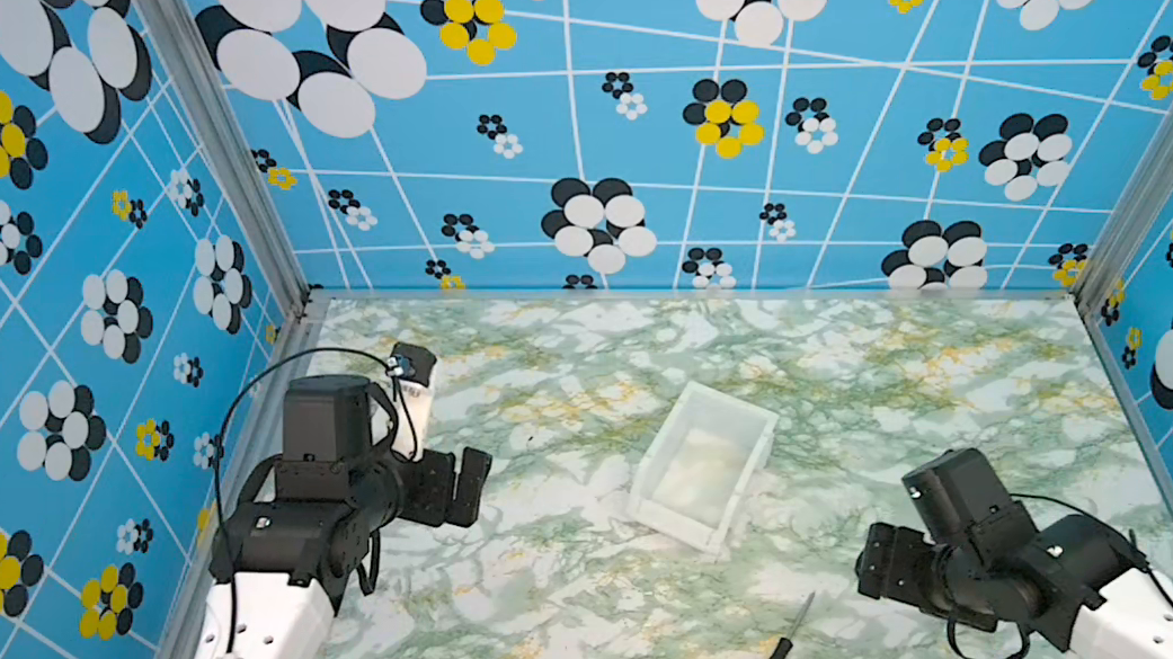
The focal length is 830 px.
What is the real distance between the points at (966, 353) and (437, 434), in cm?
73.2
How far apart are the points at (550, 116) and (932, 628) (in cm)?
75.6
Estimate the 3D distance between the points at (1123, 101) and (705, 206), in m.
0.53
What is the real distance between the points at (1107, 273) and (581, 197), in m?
0.76
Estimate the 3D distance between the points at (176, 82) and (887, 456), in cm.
96.4
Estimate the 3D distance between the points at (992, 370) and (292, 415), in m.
0.92
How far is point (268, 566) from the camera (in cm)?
51.0
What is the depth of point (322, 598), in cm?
51.9
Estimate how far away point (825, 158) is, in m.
1.08
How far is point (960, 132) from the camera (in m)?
1.07
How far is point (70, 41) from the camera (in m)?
0.80
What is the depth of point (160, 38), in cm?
92.3
